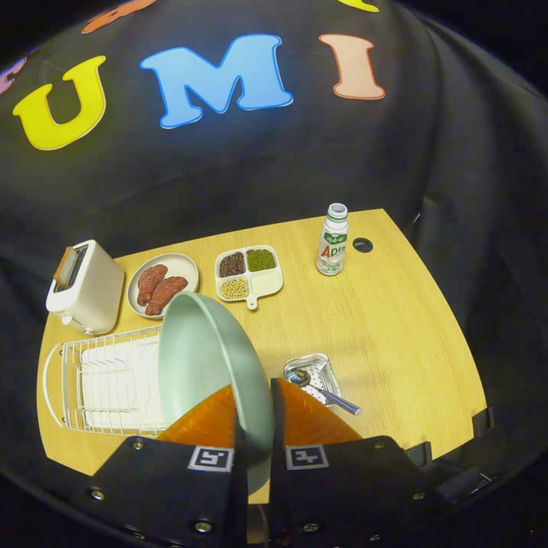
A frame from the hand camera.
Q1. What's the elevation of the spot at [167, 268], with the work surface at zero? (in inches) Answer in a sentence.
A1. Its height is 0.8 inches.

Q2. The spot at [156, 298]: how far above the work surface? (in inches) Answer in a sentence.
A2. It's 1.0 inches up.

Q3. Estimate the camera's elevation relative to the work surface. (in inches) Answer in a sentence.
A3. The camera is at 18.5 inches.

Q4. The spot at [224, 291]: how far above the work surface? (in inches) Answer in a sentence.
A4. Its height is 0.6 inches.

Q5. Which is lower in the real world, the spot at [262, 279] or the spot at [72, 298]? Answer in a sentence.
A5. The spot at [262, 279] is lower.

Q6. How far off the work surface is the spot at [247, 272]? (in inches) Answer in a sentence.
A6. Its height is 0.8 inches.

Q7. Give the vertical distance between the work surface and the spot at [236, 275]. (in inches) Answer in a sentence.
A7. It's 0.8 inches up.

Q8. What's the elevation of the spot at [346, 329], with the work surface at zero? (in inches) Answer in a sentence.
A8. Its height is 0.0 inches.

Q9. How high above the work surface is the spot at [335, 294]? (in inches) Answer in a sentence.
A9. It's 0.0 inches up.

